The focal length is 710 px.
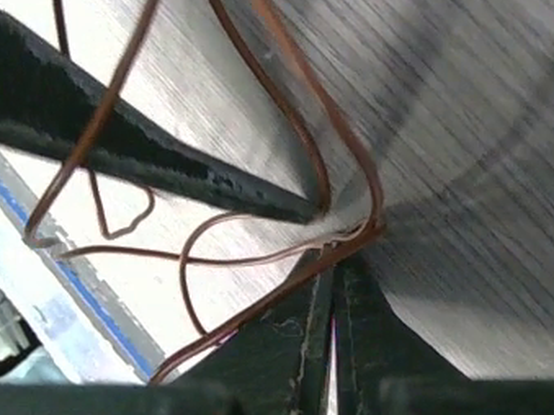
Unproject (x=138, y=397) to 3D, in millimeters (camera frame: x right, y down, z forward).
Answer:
(-7, 9, 35)

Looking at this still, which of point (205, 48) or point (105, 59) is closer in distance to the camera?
point (205, 48)

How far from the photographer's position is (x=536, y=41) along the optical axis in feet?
0.263

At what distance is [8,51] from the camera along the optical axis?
0.094 metres

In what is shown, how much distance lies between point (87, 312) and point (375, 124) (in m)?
0.382

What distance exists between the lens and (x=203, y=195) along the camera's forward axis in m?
0.123

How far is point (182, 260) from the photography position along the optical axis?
237mm

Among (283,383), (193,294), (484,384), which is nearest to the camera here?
(484,384)

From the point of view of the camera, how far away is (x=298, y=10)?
0.113 m

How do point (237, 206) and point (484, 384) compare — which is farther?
point (237, 206)

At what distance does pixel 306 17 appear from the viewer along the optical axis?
11.3 centimetres

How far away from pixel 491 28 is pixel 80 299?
40.9 cm

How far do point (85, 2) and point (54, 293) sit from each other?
0.390 meters

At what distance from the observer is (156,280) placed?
11.57 inches

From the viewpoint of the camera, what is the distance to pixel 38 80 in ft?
0.322

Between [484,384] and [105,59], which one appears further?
[105,59]

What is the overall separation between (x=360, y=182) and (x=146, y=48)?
0.224 ft

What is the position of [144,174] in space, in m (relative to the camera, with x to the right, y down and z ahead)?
(-0.020, -0.005, 0.113)

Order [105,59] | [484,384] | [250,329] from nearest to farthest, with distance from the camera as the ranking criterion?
[484,384] < [250,329] < [105,59]

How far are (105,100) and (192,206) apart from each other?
0.106 m

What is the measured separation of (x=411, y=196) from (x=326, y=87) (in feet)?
0.077

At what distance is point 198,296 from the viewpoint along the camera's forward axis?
258 mm

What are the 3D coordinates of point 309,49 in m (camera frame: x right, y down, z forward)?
(0.006, -0.026, 0.117)
